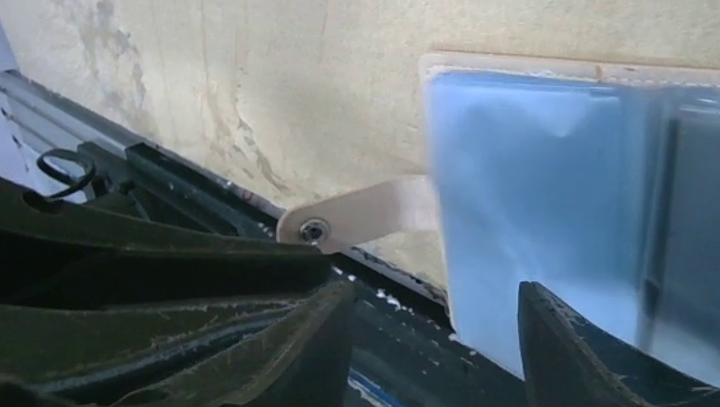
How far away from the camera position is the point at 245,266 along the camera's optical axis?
0.167 m

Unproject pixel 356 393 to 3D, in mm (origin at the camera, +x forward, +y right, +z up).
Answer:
(284, -1, -93)

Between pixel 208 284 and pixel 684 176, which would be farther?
pixel 208 284

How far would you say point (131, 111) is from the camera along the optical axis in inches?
14.78

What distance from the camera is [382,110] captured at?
7.81 inches

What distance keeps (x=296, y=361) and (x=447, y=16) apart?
109mm

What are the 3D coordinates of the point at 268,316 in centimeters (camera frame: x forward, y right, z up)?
(15.3, -2.3, -2.9)

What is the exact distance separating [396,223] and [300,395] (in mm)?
110

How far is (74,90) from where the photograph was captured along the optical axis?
442mm

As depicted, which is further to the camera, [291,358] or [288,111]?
[288,111]

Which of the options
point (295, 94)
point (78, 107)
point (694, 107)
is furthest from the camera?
point (78, 107)

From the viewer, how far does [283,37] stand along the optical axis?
225 mm

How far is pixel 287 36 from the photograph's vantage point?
22.3 centimetres

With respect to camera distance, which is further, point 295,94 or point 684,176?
point 295,94

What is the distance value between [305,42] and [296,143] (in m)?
0.047

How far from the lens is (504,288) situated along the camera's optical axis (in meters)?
0.179

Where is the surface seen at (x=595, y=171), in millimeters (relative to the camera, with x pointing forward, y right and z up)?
(137, 59, 8)

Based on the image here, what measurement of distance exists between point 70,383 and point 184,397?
0.168 feet

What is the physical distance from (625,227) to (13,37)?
51.9 cm

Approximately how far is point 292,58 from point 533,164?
11.4 cm

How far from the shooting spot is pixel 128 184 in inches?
15.50

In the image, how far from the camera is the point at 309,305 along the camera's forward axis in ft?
0.397

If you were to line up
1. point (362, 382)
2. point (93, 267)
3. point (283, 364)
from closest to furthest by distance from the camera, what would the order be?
point (283, 364)
point (93, 267)
point (362, 382)
